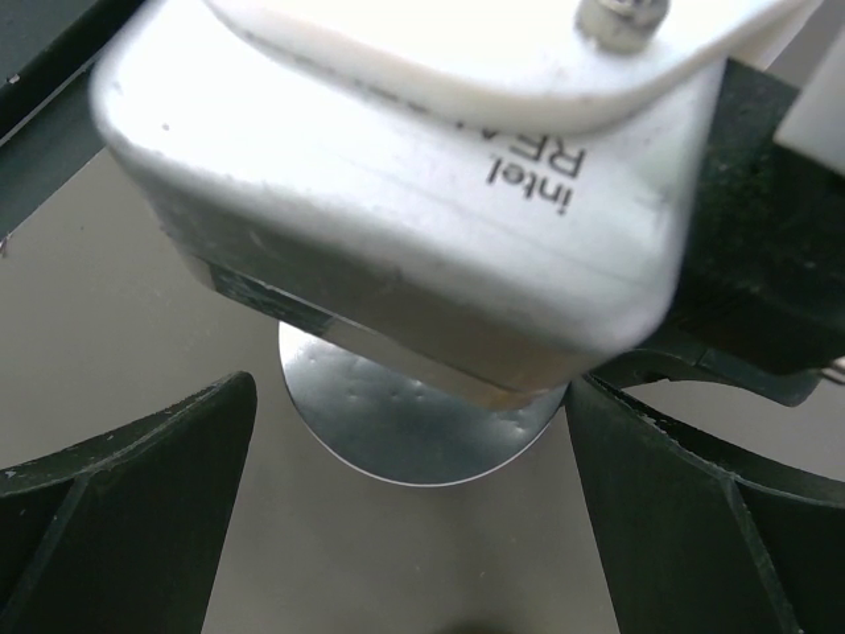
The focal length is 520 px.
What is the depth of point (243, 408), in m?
0.139
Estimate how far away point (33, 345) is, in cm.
19.9
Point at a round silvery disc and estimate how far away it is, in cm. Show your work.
Location: (400, 429)
Opposite edges: (289, 391), (529, 446)
Span in the image = √((529 − 289)² + (446 − 391)²) = 246 px
Actual span ≈ 6.5 cm
Distance from the camera = focal length × actual span ÷ span in the image = 520 × 6.5 ÷ 246 = 13.7 cm
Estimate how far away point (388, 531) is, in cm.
20.5
